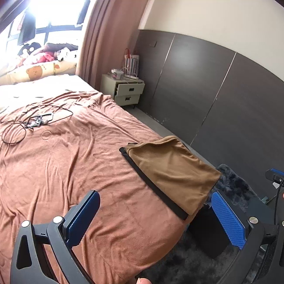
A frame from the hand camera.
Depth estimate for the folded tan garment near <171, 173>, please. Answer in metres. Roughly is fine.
around 0.45 metres
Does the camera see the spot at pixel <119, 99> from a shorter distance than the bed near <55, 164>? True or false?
false
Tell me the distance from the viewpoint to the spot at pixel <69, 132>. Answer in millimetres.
around 538 millimetres
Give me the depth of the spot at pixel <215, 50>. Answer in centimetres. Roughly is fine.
around 88 centimetres
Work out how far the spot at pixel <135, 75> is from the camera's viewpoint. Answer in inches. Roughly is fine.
around 62 inches
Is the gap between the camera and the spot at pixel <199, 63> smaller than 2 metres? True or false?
true
